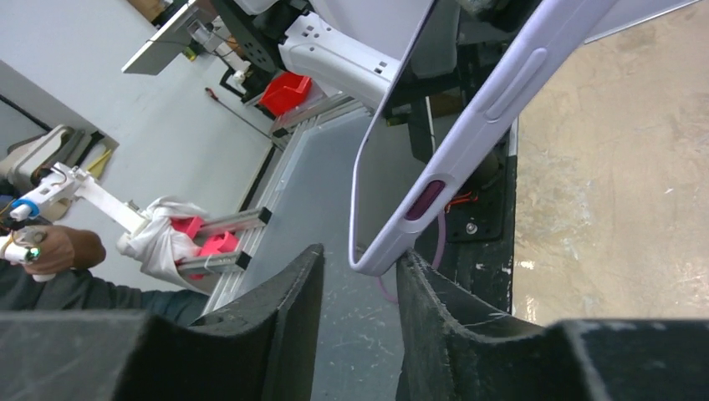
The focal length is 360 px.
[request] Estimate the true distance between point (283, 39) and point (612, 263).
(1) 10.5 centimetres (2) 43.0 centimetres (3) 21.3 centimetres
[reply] (2) 43.0 centimetres
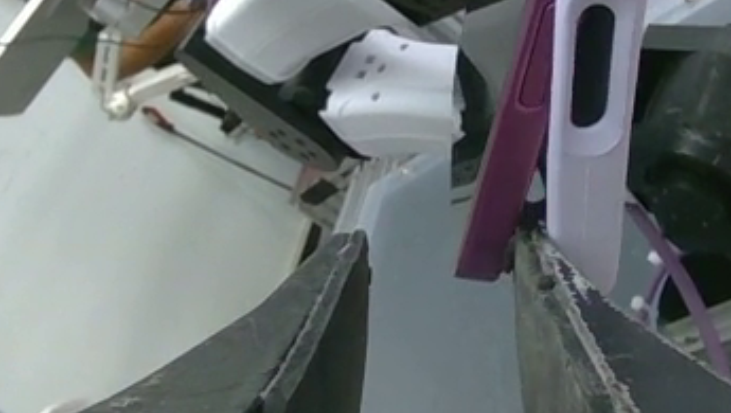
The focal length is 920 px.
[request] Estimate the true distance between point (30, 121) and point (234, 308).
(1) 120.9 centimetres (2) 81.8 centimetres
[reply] (2) 81.8 centimetres
